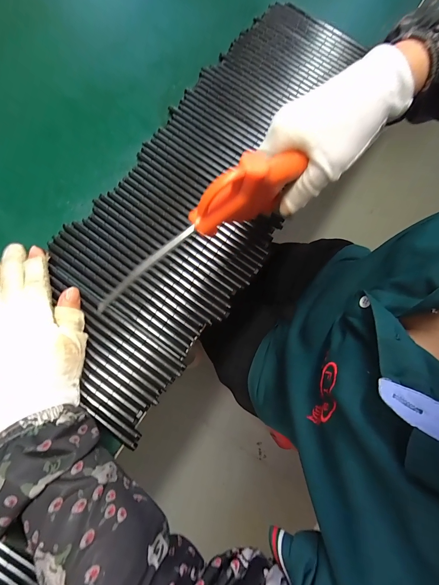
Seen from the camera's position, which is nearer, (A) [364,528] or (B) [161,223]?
(A) [364,528]

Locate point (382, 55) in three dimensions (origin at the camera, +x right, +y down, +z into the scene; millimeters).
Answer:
(104, -152, 178)

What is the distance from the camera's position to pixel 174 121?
0.32 meters

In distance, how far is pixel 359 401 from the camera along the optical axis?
0.659ft

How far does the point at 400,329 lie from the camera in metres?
0.20

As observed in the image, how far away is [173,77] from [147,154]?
0.11m

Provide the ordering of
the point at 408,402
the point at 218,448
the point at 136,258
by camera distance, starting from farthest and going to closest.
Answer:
1. the point at 218,448
2. the point at 136,258
3. the point at 408,402

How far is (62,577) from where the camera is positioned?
0.16 metres

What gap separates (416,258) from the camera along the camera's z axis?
22.4cm

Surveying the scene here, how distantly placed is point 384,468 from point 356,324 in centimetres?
11.1

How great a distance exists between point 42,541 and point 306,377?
26.1cm

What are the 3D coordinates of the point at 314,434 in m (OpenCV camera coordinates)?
(0.082, 0.122, 0.238)

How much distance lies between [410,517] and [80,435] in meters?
0.21

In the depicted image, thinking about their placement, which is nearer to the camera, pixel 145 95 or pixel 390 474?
pixel 390 474

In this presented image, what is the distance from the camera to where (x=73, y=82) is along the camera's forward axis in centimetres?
32.0

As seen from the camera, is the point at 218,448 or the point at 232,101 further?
the point at 218,448

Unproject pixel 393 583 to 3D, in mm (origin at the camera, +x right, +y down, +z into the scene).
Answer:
(82, 138, 131)

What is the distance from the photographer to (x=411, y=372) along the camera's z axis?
18.2cm

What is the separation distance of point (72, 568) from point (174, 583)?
0.06m

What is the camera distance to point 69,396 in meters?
0.22

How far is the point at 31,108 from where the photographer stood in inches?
12.56

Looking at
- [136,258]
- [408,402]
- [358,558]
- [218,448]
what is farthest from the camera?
[218,448]

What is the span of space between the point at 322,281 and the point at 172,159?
0.866ft
